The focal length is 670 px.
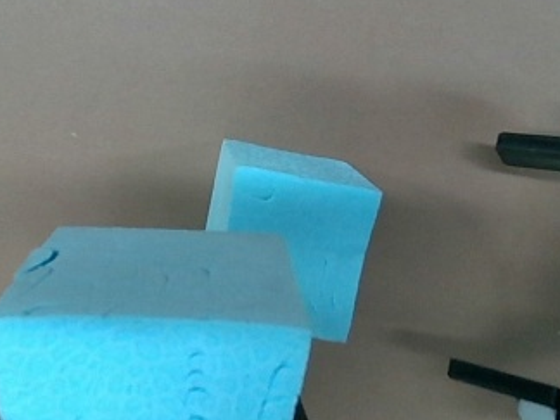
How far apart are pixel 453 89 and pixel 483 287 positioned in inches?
3.89

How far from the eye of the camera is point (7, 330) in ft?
0.388

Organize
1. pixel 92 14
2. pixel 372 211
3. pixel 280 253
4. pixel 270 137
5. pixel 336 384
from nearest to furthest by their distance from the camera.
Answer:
pixel 280 253, pixel 372 211, pixel 92 14, pixel 270 137, pixel 336 384

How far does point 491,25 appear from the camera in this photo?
307mm

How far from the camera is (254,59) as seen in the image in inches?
11.50

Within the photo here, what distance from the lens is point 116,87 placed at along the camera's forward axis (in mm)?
285

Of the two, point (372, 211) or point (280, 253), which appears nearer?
point (280, 253)

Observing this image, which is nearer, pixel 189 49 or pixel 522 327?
pixel 189 49

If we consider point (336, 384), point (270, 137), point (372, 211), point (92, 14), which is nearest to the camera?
point (372, 211)

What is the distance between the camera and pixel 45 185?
29.1 centimetres

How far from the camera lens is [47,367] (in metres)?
0.122

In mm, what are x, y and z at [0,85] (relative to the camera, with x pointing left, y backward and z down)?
(121, -276, -54)

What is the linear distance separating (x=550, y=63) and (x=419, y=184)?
0.081 metres

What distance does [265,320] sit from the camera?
12.8 cm

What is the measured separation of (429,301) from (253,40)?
15.2 centimetres

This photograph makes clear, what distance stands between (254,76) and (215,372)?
189 mm

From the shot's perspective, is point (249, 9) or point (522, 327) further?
point (522, 327)

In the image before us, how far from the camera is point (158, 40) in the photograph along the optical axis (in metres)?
0.283

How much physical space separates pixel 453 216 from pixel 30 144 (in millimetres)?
199

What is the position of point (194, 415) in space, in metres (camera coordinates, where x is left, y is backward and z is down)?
(0.017, -0.130, 0.039)

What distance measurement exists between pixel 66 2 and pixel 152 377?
199 mm

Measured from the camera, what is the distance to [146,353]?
12.6 cm

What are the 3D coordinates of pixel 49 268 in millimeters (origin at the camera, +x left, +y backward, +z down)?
(52, -146, 13)
